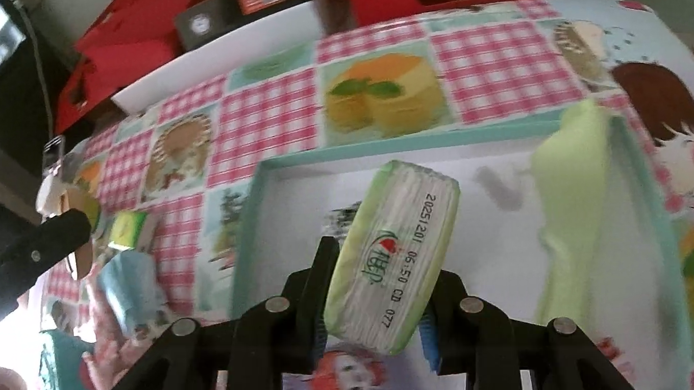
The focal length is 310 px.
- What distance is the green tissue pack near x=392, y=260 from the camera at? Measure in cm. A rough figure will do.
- 8cm
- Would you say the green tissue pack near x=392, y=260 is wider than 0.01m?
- Yes
